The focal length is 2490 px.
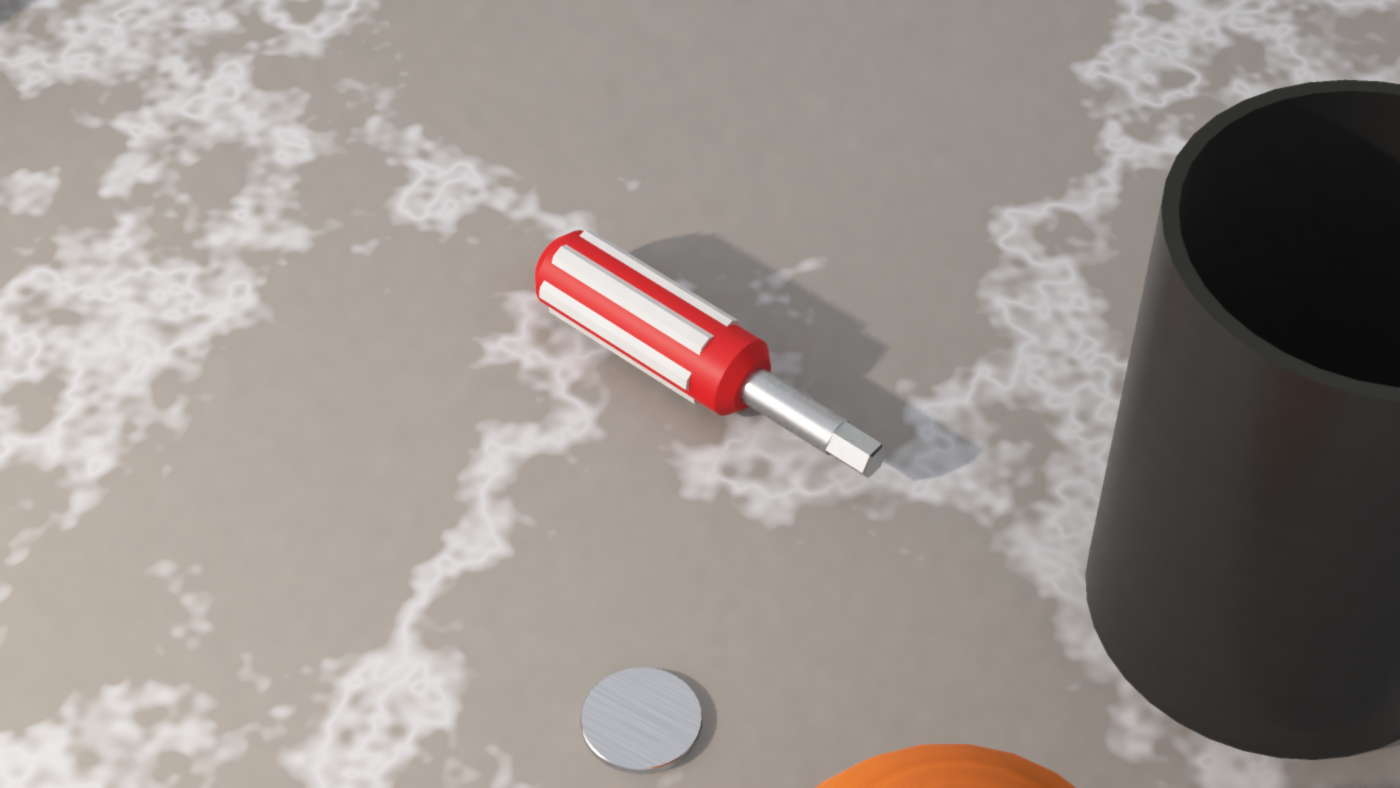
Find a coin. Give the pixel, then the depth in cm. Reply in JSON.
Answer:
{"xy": [641, 720], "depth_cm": 48.3}

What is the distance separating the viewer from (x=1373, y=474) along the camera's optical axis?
41.6cm

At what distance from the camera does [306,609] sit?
1.647ft

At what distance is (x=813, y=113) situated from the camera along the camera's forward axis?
60.0cm

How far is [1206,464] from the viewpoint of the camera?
435 millimetres

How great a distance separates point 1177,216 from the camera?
0.429 meters

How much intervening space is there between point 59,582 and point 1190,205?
9.32 inches

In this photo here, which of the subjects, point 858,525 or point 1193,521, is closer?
point 1193,521

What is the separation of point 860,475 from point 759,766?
0.248ft

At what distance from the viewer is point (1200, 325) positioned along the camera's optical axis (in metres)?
0.418

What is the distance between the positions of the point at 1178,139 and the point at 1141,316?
0.159m

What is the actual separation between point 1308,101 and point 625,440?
0.162m

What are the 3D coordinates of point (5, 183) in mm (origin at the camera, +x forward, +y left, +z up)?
(582, 162, 49)

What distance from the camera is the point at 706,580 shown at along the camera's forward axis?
50.8cm

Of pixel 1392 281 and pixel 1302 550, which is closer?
pixel 1302 550

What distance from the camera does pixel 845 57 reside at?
0.613 meters

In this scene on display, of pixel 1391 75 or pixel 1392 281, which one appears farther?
pixel 1391 75

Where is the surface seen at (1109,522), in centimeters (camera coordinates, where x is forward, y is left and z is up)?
(48.1, -7.9, -2.5)
